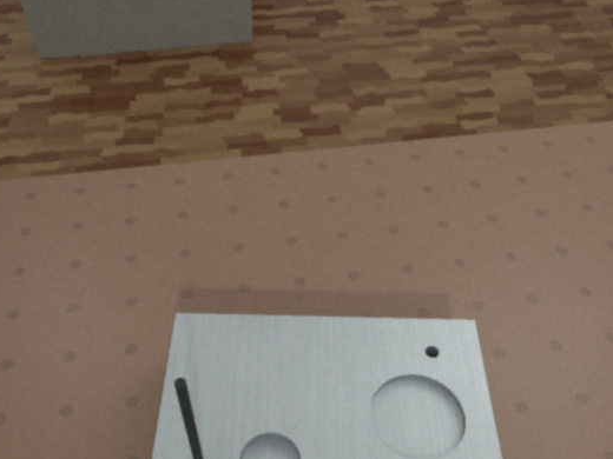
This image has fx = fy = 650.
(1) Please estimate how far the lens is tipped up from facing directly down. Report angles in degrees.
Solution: 44
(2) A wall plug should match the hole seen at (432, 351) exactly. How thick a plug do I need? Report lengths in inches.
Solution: 0.3
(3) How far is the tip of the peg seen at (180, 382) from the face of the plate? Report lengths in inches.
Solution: 2.7
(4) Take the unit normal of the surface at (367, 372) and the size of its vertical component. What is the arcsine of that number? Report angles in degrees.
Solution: 90
